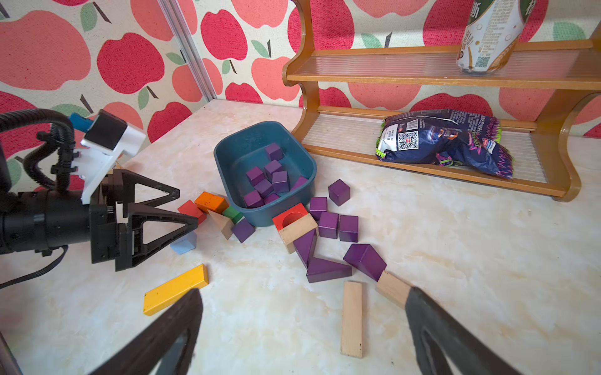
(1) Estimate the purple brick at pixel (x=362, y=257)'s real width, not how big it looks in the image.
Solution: 3.5 cm
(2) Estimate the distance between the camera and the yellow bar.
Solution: 31.7 cm
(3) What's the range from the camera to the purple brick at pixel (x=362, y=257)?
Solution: 29.4 cm
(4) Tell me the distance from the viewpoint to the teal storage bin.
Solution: 52.7 cm
